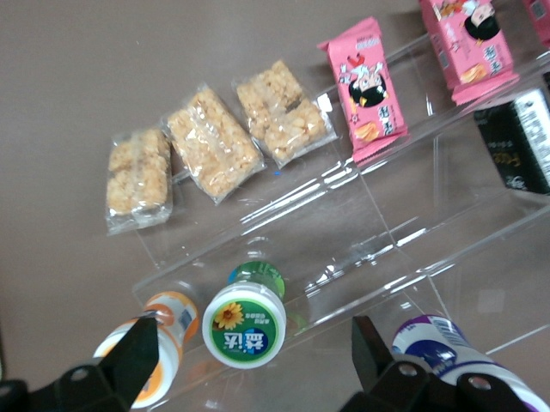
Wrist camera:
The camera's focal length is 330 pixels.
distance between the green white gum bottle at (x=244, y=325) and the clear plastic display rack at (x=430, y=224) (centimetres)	25.6
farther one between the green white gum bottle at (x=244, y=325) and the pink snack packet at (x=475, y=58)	pink snack packet
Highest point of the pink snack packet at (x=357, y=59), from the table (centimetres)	6.7
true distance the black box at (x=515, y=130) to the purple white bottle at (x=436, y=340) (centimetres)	15.6
